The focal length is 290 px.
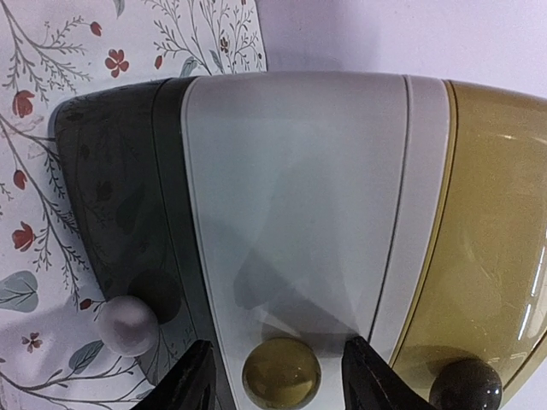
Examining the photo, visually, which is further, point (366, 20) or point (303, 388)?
point (366, 20)

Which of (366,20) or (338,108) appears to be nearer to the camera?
(338,108)

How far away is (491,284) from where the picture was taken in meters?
0.066

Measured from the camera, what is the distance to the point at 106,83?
125 mm

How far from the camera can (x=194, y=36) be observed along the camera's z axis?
19.1 centimetres

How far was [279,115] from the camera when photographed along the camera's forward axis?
2.70 inches

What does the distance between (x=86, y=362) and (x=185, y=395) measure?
10.6 cm

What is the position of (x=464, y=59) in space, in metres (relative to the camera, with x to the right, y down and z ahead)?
(0.226, -0.172, 0.267)

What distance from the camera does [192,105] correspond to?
7.5cm

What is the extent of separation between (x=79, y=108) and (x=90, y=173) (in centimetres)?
2.7

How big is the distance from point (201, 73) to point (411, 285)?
209 millimetres

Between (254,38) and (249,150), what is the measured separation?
0.934 feet

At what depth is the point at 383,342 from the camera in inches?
3.31

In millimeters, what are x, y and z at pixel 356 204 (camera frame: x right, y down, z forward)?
(20, 0, 70)

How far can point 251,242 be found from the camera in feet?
0.274

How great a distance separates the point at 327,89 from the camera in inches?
2.58

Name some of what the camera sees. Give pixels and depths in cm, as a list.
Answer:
- dark knob (466,389): 7.0 cm
- pale knob (128,325): 10.6 cm
- yellow knob (280,369): 8.3 cm

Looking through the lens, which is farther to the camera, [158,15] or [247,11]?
[247,11]
